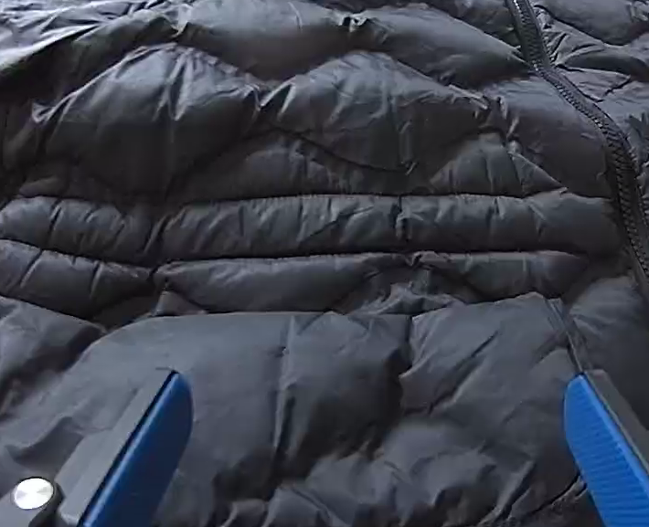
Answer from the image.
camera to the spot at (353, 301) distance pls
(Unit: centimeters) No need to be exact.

19 centimeters

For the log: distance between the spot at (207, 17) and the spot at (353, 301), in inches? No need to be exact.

6 inches

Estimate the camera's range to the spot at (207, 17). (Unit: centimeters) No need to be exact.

23 centimeters

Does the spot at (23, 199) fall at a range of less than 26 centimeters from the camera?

yep

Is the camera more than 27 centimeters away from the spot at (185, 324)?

nope

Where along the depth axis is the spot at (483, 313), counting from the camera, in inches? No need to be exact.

7 inches

